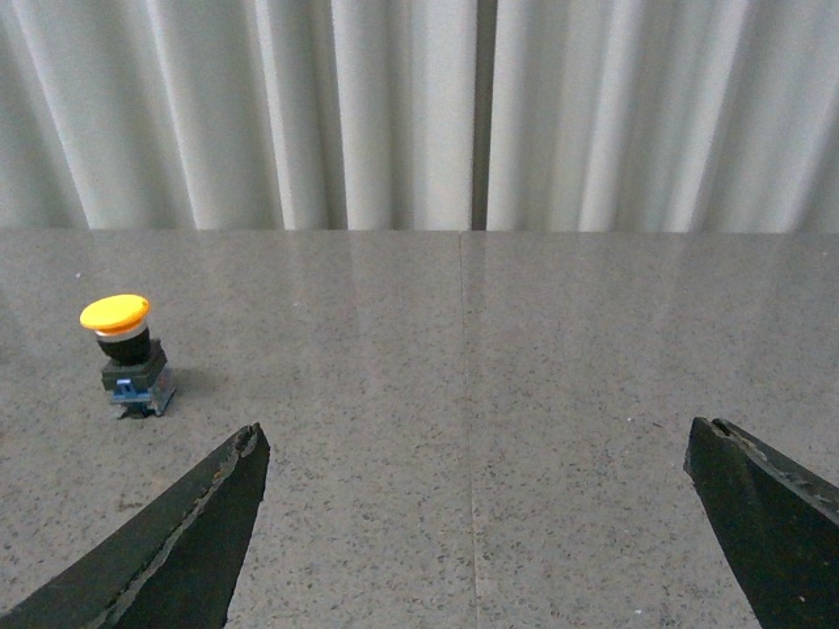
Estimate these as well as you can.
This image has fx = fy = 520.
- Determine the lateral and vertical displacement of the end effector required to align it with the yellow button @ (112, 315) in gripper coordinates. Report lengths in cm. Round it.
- 20 centimetres to the left, then 8 centimetres down
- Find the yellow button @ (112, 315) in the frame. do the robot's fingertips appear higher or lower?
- lower
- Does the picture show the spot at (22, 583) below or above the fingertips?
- below
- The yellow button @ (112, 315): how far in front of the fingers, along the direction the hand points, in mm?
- about 197 millimetres
